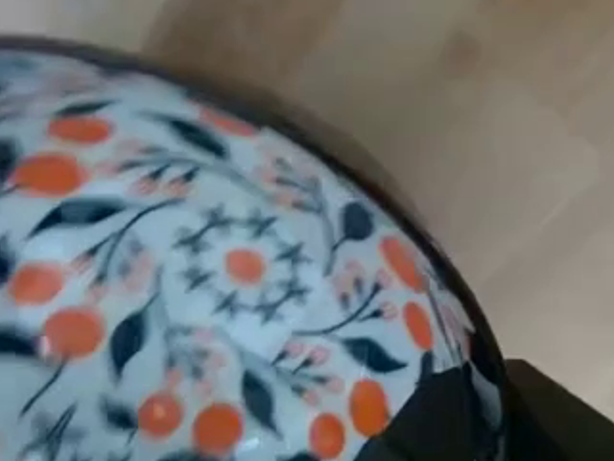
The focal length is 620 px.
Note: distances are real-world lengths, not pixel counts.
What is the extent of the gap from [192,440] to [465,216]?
79 mm

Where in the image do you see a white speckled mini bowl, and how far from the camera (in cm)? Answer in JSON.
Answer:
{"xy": [89, 287], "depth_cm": 13.8}

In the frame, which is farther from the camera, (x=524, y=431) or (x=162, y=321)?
(x=162, y=321)

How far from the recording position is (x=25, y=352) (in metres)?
0.139

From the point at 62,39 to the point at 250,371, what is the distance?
0.246ft

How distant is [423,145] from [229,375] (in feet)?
0.216

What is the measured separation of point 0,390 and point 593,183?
5.30 inches

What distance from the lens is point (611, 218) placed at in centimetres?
13.7

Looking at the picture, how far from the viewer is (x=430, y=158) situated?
134 millimetres

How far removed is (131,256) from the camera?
0.444 feet

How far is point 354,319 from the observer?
0.126 meters

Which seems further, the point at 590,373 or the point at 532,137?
the point at 590,373

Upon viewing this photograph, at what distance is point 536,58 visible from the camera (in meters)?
0.120

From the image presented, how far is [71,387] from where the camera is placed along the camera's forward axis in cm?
14.1

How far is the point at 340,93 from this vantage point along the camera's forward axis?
128 millimetres

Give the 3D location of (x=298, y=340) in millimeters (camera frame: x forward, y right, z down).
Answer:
(135, -1, 24)

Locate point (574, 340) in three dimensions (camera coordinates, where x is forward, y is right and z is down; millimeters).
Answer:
(157, 72, 30)
